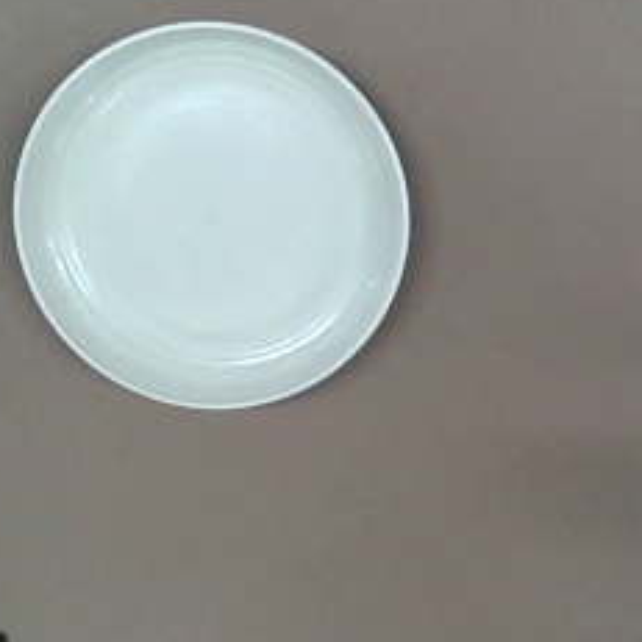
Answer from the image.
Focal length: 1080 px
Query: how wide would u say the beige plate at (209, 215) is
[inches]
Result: 7.9 in
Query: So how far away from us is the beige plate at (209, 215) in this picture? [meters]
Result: 0.561 m
